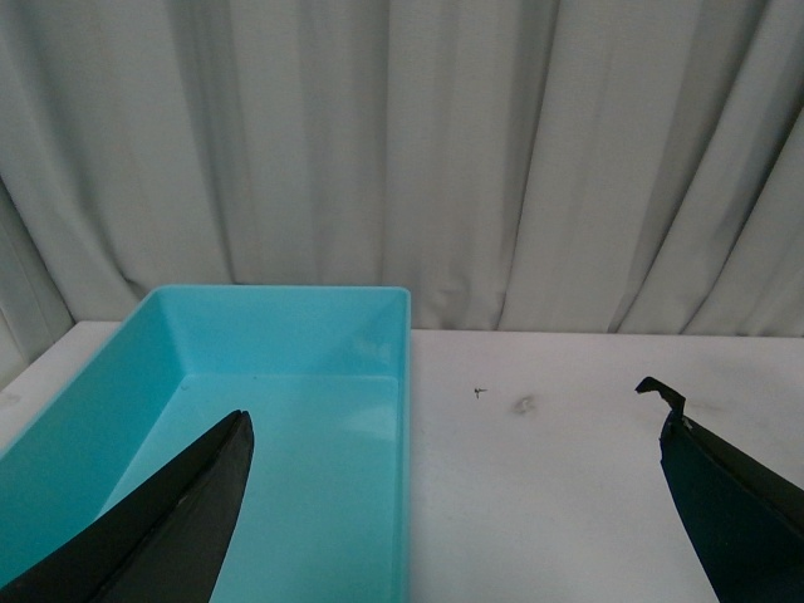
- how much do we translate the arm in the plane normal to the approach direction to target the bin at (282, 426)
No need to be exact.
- 12 cm left, then 25 cm down
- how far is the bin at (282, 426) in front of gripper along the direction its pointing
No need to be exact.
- about 27 cm
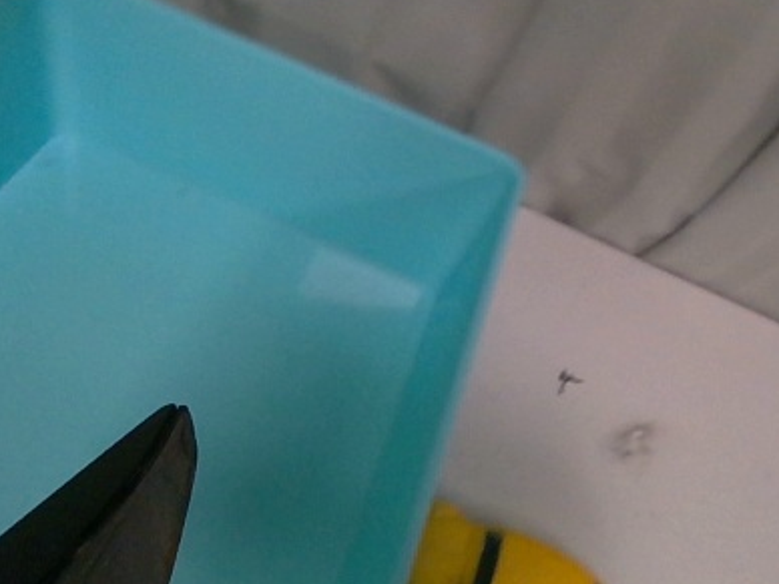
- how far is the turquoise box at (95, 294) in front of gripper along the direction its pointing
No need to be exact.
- about 24 cm
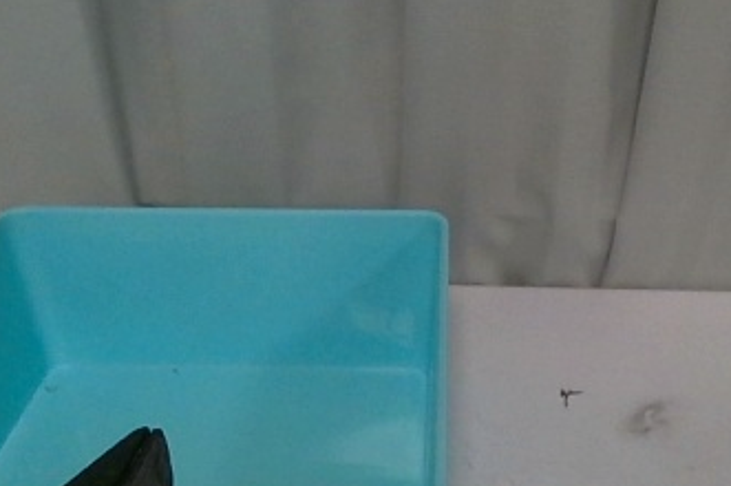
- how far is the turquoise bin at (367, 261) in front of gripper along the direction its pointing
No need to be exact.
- about 34 cm
